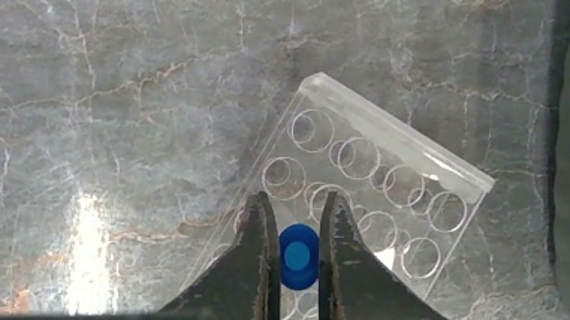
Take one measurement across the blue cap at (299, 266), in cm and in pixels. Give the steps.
Physical size ≈ 1.4 cm
Endpoints: (299, 225), (299, 289)
Size in the image = 289 - 225 = 64 px
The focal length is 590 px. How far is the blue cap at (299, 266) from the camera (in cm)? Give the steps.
Depth = focal length * physical size / size in the image = 590 * 1.4 / 64 = 12.9 cm
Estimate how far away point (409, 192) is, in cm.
24.1
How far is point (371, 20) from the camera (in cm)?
23.7
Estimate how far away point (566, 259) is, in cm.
22.9
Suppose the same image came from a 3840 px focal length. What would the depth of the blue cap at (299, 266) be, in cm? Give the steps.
Depth = focal length * physical size / size in the image = 3840 * 1.4 / 64 = 84.0 cm
